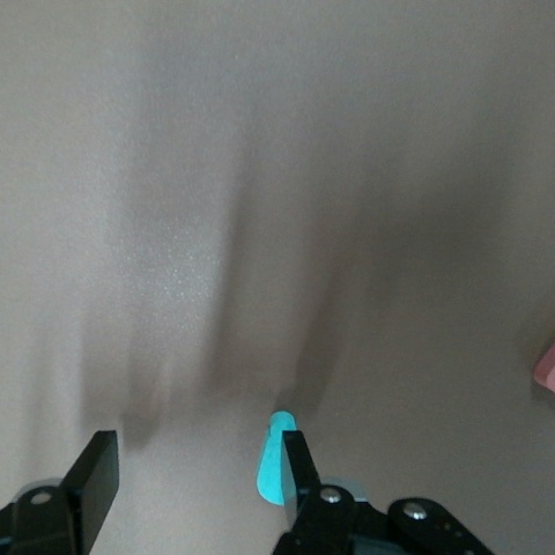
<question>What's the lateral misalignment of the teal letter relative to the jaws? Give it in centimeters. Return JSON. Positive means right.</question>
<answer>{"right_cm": 2.6}</answer>
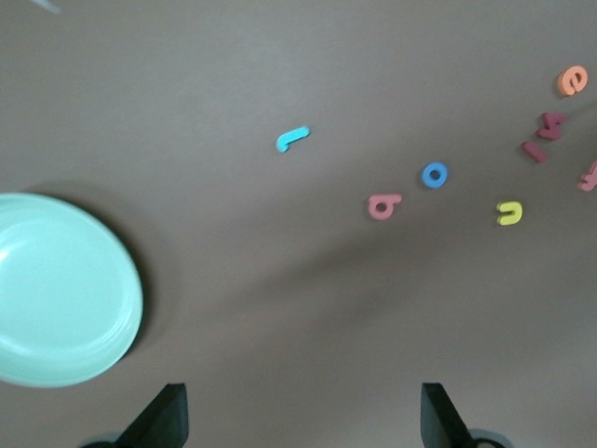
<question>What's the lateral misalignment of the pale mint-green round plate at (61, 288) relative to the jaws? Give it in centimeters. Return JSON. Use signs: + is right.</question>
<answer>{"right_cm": -26.5}</answer>
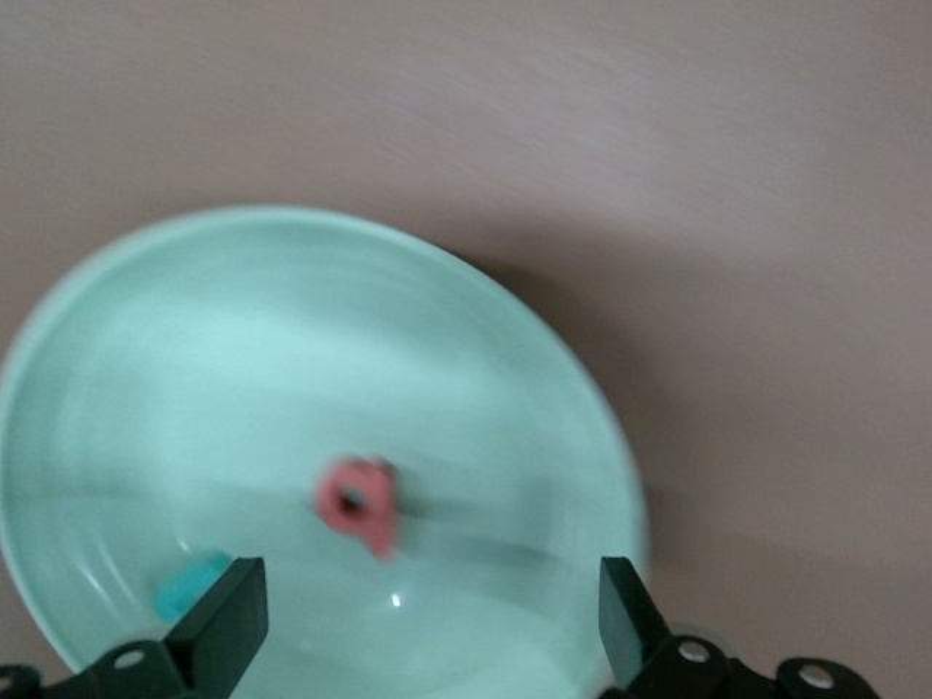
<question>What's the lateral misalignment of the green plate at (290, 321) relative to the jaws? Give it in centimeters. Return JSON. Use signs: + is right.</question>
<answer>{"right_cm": -4.5}</answer>
